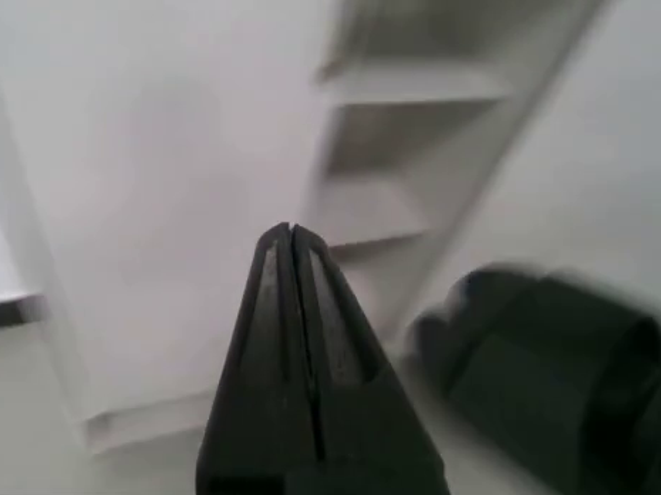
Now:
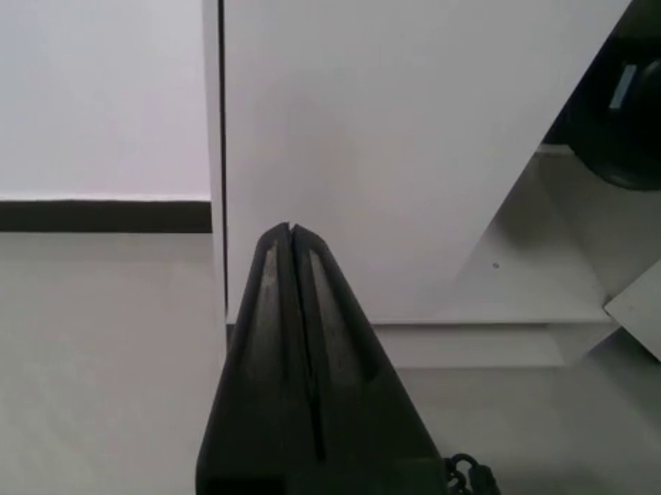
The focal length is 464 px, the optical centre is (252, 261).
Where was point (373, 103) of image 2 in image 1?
[138, 337]
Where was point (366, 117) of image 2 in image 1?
[136, 345]
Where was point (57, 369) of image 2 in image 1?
out of view
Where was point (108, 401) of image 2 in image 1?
out of view
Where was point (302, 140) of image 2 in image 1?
[95, 367]
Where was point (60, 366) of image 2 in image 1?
out of view
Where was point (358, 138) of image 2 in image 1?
[136, 356]
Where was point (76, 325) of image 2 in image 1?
out of view
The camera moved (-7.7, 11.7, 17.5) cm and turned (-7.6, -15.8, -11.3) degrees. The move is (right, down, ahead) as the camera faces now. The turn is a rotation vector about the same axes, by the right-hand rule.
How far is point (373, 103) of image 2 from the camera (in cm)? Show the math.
Same point in image 1: (138, 337)
Lens distortion: small
Corrected for the turn = (138, 337) rotated by (7.6, 15.8, 11.3) degrees = (262, 263)
Disparity in y = 263 - 103 = 160 px
Pixels from centre = 263 - 261 = 2 px
Depth = (focal length * move down - pixels from centre * move ahead) / disparity = (464 * 11.7 - 2 * 17.5) / 160 = (5428.8 - 35) / 160 = 5393.8 / 160 = 33.7 cm
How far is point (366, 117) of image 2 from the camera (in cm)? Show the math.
Same point in image 1: (136, 345)
Lens distortion: small
Corrected for the turn = (136, 345) rotated by (7.6, 15.8, 11.3) degrees = (259, 270)
Disparity in y = 270 - 117 = 153 px
Pixels from centre = 270 - 261 = 9 px
Depth = (focal length * move down - pixels from centre * move ahead) / disparity = (464 * 11.7 - 9 * 17.5) / 153 = (5428.8 - 157.5) / 153 = 5271.3 / 153 = 34.5 cm
